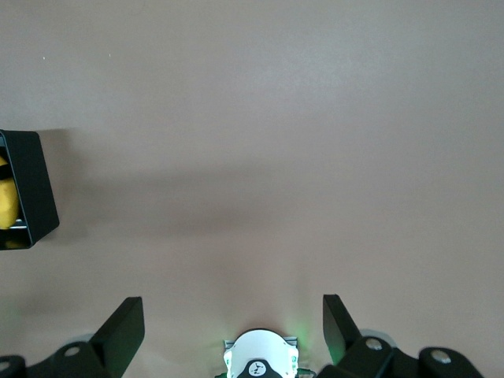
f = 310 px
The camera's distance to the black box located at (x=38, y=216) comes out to 62.5 centimetres.
